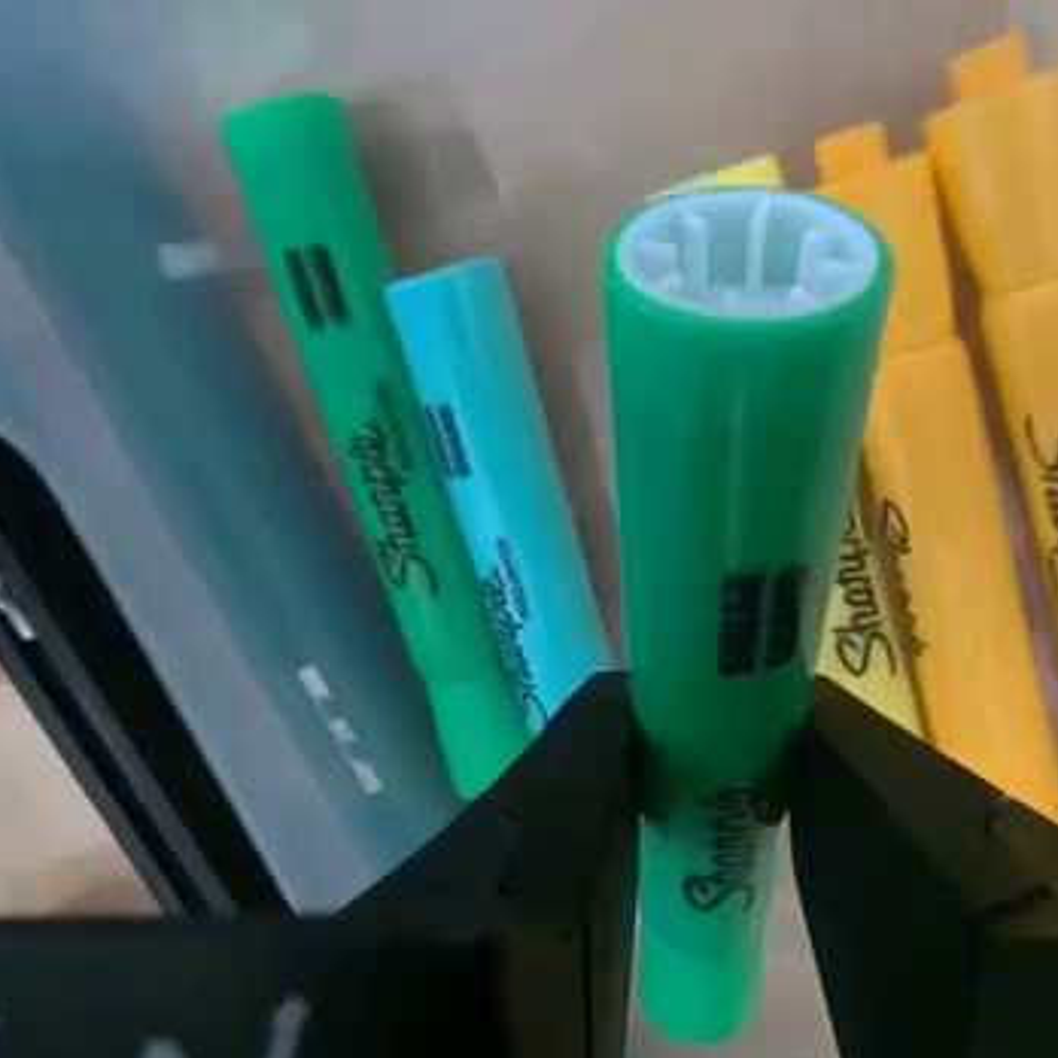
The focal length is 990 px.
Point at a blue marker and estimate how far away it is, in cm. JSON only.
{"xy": [454, 317], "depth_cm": 13.7}
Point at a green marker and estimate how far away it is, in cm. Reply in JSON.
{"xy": [746, 269], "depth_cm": 6.5}
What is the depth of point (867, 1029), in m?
0.078
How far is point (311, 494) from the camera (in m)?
0.178
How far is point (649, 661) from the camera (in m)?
0.083
